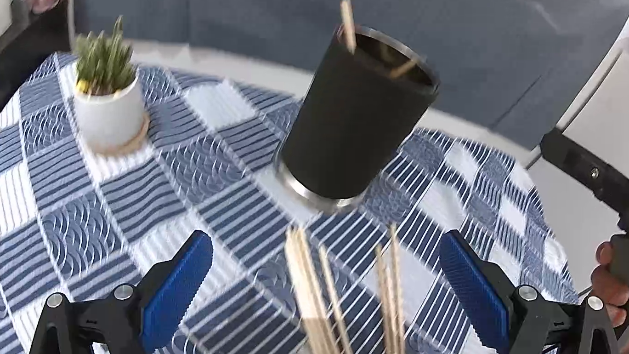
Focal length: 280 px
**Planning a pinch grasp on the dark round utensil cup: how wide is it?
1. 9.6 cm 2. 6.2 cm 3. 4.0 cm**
1. 9.6 cm

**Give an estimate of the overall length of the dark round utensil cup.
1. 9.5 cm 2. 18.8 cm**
2. 18.8 cm

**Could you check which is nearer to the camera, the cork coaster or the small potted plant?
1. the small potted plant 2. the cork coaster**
1. the small potted plant

